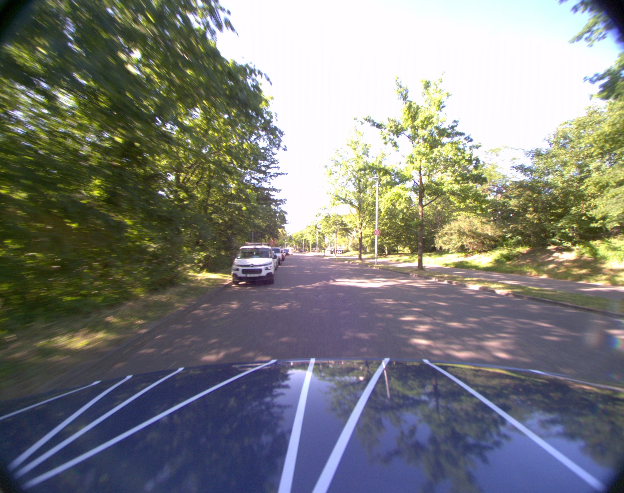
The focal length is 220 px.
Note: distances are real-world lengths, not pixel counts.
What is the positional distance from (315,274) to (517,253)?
589 inches

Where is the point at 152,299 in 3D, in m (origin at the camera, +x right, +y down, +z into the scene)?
(-4.83, 1.52, 6.59)

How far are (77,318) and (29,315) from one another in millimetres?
635

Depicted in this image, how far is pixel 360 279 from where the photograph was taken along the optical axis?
13251mm

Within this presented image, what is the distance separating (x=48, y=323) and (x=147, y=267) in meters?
2.68

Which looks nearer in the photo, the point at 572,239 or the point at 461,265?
the point at 572,239

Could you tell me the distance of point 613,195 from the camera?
9.56 m

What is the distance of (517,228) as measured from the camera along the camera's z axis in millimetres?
14926

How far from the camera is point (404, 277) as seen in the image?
1508 centimetres

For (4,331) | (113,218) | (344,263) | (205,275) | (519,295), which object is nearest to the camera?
(4,331)

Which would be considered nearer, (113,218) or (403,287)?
(113,218)

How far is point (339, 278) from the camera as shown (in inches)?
517

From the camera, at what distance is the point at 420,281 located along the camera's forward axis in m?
13.3

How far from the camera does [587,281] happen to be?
35.2ft

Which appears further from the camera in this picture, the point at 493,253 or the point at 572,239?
the point at 493,253

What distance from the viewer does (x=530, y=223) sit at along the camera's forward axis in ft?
46.0

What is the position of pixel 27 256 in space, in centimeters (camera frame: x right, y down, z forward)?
(-442, 11, 339)

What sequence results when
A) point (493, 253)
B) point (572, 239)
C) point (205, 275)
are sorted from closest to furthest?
point (205, 275) → point (572, 239) → point (493, 253)

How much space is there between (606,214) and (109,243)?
57.1 ft

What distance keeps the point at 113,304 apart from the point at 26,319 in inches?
50.8

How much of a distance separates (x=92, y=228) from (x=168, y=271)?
275cm

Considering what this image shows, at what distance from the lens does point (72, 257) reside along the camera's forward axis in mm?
3914

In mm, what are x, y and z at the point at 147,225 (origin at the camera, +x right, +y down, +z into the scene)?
(-4547, -649, 6001)
